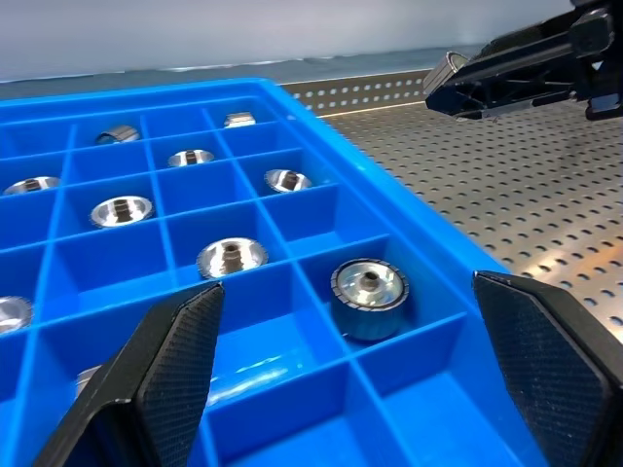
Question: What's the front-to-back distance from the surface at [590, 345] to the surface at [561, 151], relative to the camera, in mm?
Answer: 344

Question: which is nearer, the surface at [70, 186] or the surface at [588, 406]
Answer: surface at [588, 406]

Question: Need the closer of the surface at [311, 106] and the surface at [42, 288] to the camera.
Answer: surface at [42, 288]

